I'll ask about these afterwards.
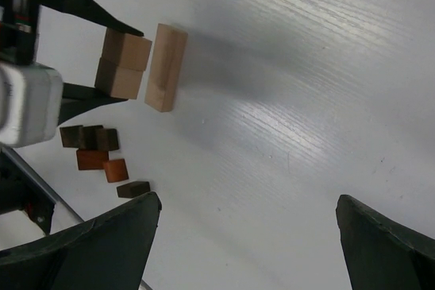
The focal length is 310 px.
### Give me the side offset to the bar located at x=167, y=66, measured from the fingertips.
Left by 9.2 centimeters

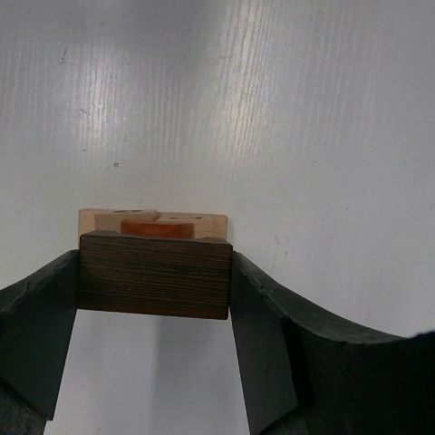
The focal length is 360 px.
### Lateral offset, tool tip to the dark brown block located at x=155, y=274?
Right by 0.1 centimeters

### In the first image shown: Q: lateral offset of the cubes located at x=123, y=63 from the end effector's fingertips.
Left by 11.8 centimeters

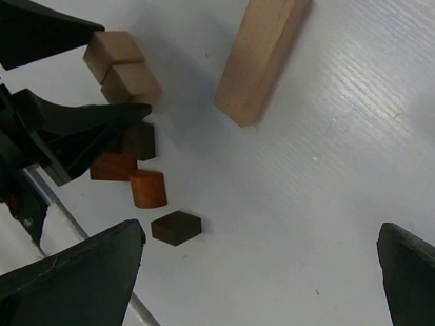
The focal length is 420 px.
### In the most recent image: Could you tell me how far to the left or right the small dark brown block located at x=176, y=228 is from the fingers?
Left by 7.3 centimeters

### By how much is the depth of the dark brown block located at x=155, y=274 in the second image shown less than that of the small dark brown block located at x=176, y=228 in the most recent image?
19.3 centimeters

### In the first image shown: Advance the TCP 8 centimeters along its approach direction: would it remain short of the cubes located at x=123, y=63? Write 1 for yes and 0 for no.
1

